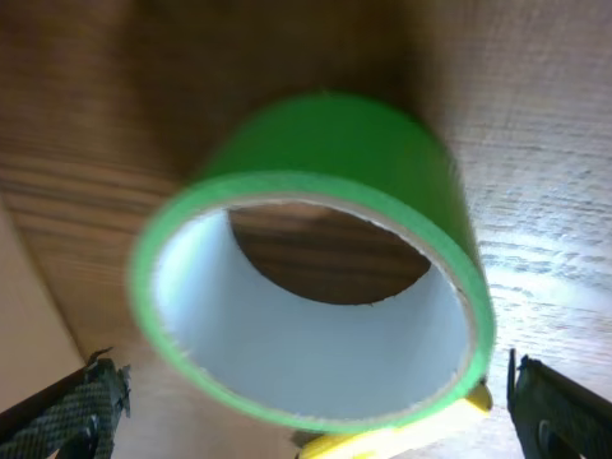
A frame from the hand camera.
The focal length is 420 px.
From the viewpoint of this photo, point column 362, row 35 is eleven centimetres away.
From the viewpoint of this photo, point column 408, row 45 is eleven centimetres away.
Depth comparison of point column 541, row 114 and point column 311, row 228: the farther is point column 311, row 228.
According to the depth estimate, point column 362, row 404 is twelve centimetres from the camera.
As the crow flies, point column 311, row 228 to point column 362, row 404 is six centimetres.
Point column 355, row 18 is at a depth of eleven centimetres.
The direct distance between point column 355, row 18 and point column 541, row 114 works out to six centimetres.
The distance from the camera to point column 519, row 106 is eleven centimetres.
